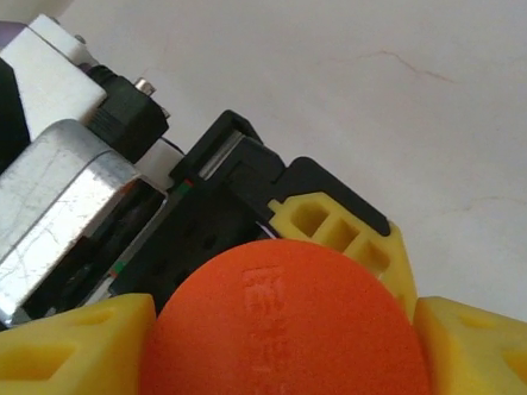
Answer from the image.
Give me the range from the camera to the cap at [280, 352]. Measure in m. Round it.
Roughly 0.08 m
